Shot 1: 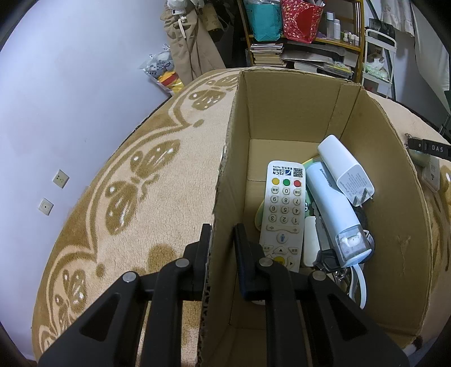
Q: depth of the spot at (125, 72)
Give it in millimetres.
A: around 785 millimetres
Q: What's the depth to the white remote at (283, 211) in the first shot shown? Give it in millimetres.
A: around 151 millimetres
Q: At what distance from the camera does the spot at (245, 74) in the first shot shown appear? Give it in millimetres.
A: around 152 millimetres
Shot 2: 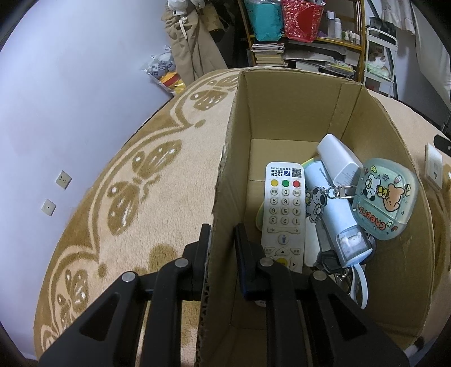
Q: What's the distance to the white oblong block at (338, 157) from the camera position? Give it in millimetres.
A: around 133 millimetres
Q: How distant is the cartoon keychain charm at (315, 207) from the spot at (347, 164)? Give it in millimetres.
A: around 49 millimetres
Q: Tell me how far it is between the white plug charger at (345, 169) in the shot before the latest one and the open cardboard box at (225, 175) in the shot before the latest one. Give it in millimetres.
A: around 106 millimetres
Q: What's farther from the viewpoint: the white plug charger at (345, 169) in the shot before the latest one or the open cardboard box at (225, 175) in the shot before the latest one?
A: the white plug charger
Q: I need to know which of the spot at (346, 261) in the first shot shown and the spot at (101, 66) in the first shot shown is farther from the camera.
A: the spot at (101, 66) in the first shot shown
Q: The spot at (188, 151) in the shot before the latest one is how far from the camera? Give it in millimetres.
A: around 273 millimetres
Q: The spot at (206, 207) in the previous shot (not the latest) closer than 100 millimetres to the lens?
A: no
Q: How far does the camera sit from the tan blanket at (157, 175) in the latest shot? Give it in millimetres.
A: around 264 millimetres
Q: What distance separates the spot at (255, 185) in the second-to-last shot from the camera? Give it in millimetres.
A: around 199 millimetres
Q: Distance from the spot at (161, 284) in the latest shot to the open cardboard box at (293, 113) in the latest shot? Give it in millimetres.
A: around 209 millimetres
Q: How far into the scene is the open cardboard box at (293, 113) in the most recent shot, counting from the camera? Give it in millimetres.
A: around 184 millimetres
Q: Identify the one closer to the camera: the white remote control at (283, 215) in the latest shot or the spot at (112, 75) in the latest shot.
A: the white remote control at (283, 215) in the latest shot
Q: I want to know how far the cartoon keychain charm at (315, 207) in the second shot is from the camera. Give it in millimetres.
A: around 141 millimetres
